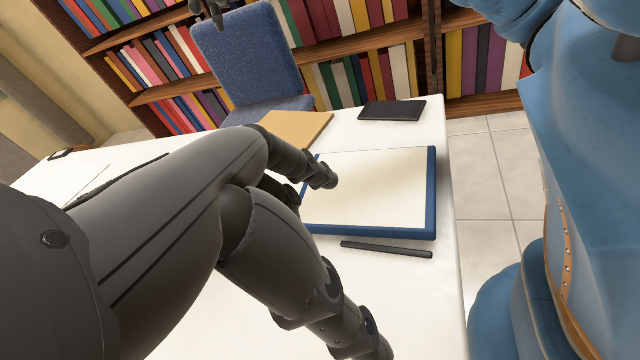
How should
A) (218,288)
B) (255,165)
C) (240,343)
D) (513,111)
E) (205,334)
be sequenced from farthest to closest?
(513,111), (218,288), (205,334), (240,343), (255,165)

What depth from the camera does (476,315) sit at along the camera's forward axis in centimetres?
87.2

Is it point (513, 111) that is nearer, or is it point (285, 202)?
point (285, 202)

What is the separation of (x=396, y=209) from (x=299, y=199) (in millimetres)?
317

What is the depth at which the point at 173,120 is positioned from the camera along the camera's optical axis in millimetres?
2613

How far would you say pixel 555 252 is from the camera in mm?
447

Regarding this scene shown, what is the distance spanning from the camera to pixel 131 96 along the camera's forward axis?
7.992 ft

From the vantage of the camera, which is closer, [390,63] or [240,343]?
[240,343]

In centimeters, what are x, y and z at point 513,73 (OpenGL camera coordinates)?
(112.1, 61.7, -161.6)

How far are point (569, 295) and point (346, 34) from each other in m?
1.632

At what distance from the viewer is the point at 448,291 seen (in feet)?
1.254

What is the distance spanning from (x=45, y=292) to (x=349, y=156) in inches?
22.43

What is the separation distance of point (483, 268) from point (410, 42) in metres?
1.277

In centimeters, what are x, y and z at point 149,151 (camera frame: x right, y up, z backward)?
(-63.5, 10.6, -103.9)

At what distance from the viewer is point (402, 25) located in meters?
1.641

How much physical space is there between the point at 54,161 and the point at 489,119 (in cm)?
232.8

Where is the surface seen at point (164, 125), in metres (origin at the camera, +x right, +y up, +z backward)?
(-1.515, 0.531, -2.718)

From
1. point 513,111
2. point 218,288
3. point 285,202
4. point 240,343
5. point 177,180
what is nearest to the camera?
point 177,180

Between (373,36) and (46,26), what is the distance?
3.277 metres

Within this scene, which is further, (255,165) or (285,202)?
(285,202)

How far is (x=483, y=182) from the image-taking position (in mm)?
1400

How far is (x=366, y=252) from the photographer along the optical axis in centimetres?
46.3

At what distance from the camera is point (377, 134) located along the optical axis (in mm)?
669
